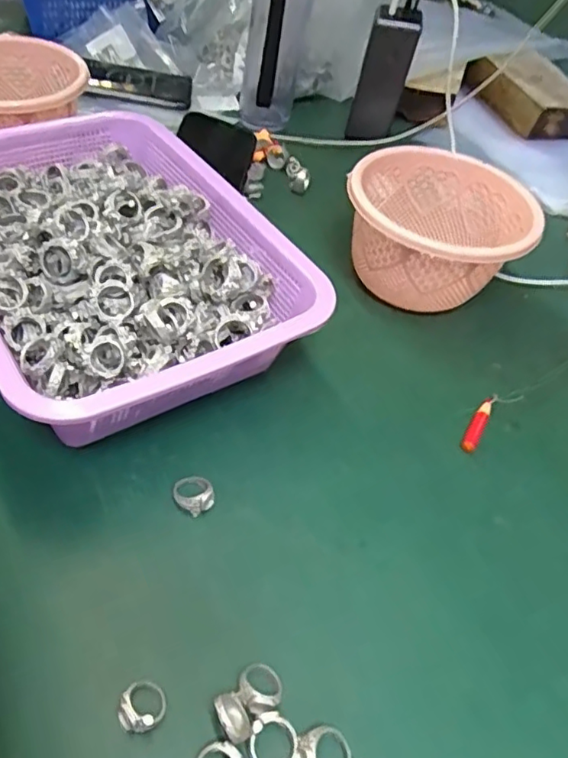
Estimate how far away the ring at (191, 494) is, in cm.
36.4
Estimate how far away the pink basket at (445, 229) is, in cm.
49.9
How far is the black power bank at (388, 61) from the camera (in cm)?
65.2
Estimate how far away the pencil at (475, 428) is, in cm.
42.6
